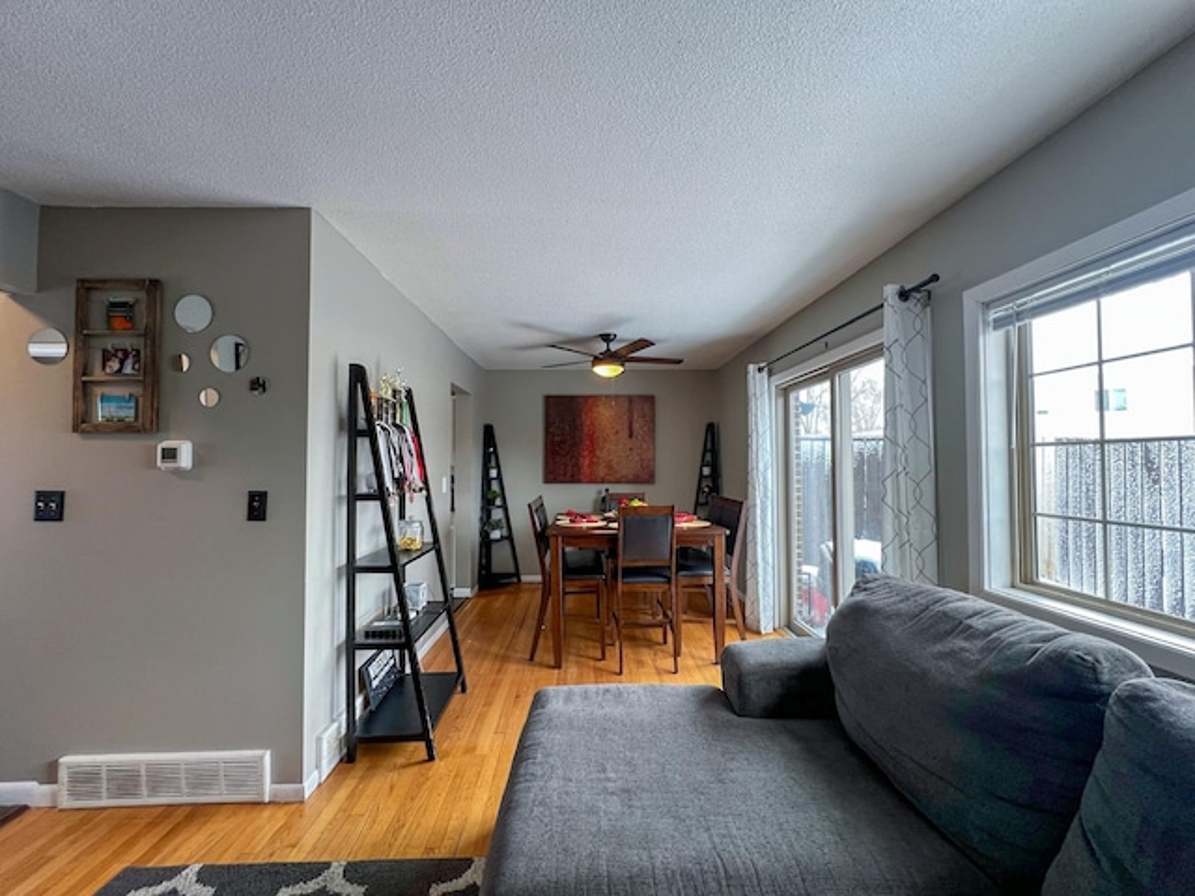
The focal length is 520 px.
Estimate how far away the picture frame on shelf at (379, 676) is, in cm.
250.4
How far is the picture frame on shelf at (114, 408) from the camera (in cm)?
197.9
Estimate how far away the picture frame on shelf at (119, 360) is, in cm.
199.4
